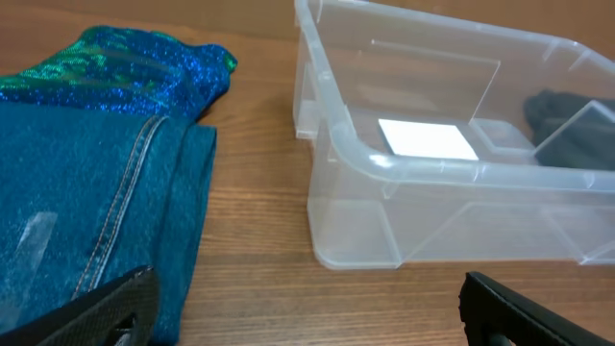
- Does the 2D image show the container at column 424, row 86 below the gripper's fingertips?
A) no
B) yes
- A) no
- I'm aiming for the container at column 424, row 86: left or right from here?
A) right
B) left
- A) right
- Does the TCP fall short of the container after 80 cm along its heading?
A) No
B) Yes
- A) No
